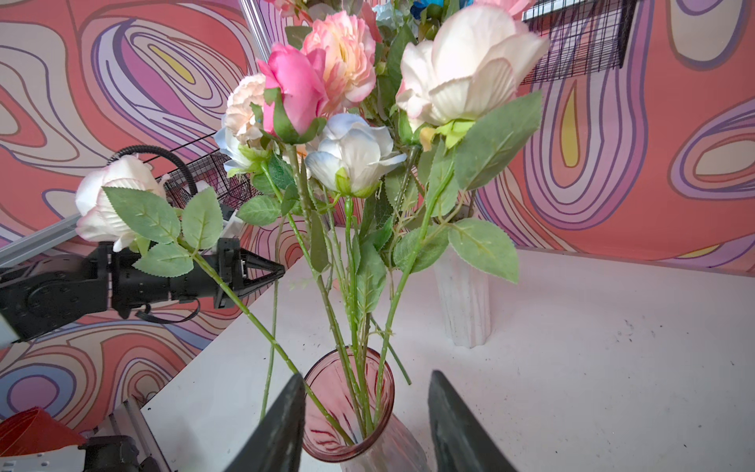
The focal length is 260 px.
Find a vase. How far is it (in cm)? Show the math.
Pixel: (462, 282)
Endpoints: (439, 300), (488, 291)
Apparent size = √((488 - 439)² + (300 - 291)²) = 50 px
Actual size ≈ 7.7 cm
Depth = focal length × actual size / apparent size = 260 × 7.7 / 50 = 40.0 cm
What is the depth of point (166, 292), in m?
0.339
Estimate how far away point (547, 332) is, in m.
0.456
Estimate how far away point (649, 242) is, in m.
0.515
